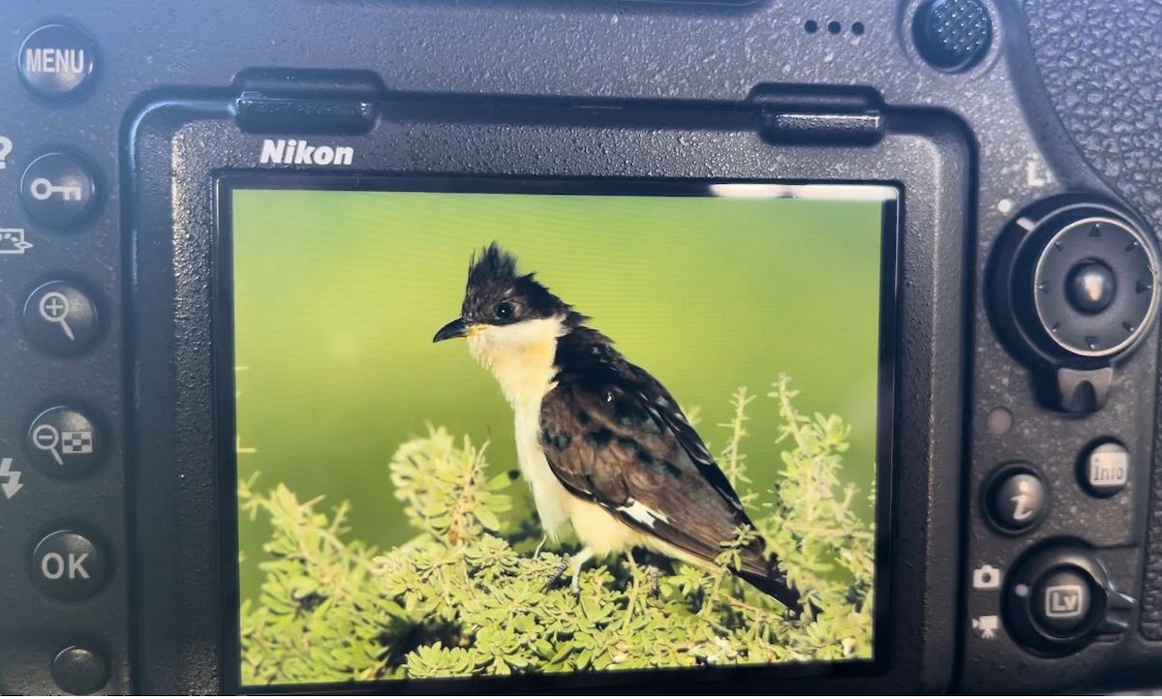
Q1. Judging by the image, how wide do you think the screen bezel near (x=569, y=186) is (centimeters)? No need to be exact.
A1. approximately 7 centimeters

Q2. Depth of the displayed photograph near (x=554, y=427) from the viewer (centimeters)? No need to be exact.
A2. approximately 12 centimeters

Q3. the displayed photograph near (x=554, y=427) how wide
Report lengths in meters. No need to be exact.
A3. approximately 0.07 meters

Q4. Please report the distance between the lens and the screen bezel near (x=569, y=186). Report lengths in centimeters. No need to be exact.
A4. approximately 11 centimeters

